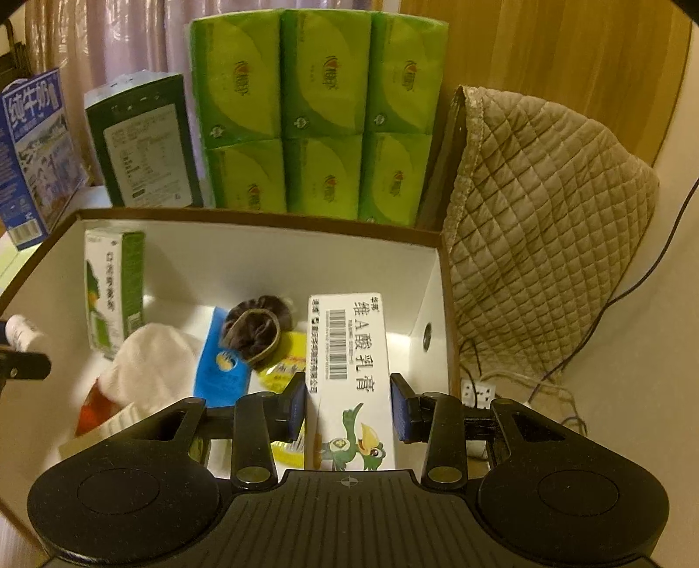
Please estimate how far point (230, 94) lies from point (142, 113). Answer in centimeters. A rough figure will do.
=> Approximately 14 cm.
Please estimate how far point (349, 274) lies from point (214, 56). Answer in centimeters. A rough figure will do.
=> Approximately 23 cm.
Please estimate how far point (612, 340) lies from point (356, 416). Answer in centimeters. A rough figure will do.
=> Approximately 66 cm.
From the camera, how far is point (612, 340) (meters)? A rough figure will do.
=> Approximately 0.50 m.
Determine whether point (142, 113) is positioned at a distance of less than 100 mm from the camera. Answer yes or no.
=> No.
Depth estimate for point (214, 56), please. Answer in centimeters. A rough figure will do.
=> Approximately 21 cm.
